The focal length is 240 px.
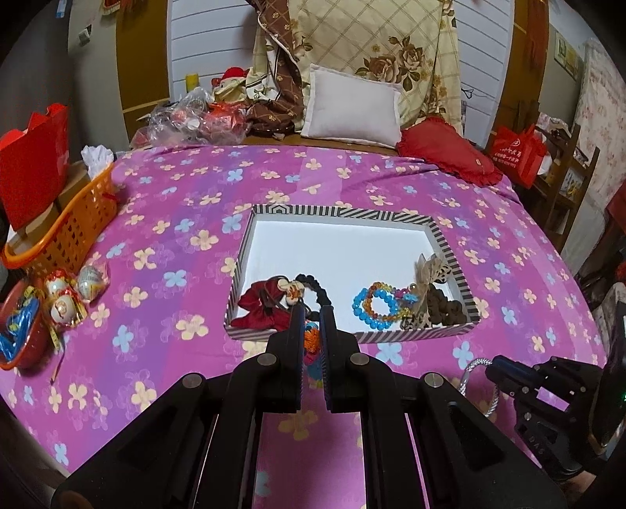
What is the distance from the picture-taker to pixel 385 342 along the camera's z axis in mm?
275

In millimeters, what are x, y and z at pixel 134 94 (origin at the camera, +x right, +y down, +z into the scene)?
(-916, -850, 792)

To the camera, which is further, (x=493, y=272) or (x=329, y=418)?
(x=493, y=272)

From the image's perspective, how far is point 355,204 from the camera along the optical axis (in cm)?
48.4

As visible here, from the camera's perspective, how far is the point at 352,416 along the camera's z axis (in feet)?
0.698

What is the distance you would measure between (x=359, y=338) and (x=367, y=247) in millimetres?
174

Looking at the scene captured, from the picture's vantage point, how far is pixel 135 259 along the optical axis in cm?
32.5

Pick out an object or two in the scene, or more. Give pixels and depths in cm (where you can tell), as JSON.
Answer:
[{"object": "blue bead bracelet", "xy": [373, 303]}, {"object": "striped box", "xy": [340, 211], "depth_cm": 40.4}, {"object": "colourful bead string", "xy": [312, 340]}, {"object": "red cushion", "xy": [446, 155], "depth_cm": 69.0}, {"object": "orange basket", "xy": [74, 227]}, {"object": "white pillow", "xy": [354, 105], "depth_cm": 81.5}]

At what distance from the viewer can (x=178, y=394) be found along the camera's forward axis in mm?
56

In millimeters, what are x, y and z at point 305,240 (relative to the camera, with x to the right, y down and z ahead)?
(-6, -26, 390)

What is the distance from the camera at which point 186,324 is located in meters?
0.273

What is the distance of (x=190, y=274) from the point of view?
1.077ft

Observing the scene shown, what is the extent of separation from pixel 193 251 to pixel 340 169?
15.81 inches

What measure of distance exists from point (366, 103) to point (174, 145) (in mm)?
745

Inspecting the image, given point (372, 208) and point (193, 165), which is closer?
point (372, 208)

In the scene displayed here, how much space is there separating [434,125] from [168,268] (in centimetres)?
102.8

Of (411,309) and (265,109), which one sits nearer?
(411,309)

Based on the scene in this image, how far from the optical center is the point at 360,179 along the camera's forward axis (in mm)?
517
